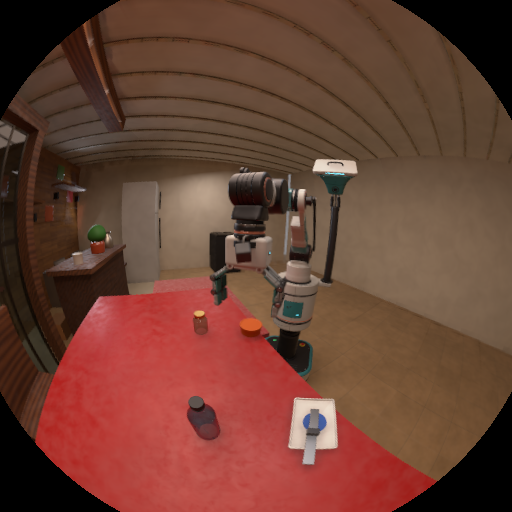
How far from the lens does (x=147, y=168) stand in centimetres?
310.2

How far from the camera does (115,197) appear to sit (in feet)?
9.506

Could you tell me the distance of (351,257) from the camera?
10.926ft

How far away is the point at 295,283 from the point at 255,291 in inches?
80.78

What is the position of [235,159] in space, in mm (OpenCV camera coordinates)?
(-489, -2301, 3708)

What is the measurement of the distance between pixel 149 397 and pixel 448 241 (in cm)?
354.7

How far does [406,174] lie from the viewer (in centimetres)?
199.5

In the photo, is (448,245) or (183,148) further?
(183,148)

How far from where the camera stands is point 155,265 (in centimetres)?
301.0

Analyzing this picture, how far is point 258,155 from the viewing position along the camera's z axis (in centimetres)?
339.4

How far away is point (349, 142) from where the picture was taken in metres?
2.139

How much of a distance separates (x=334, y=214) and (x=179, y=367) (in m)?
1.125

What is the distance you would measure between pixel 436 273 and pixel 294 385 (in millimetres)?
3023

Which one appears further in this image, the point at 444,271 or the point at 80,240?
the point at 80,240

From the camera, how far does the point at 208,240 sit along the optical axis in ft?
13.774

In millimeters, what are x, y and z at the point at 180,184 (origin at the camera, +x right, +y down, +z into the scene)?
(-1757, -1664, 3570)

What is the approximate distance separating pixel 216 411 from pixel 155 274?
3276 mm

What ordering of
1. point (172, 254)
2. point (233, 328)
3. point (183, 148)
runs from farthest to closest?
1. point (172, 254)
2. point (183, 148)
3. point (233, 328)

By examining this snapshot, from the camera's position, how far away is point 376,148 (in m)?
2.043

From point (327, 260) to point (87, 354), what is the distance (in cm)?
139.7

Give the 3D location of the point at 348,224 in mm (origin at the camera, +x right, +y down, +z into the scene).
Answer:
(1980, -674, 3336)

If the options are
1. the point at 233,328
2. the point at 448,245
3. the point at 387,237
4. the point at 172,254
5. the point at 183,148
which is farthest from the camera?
the point at 172,254

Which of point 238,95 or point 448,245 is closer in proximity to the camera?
point 238,95
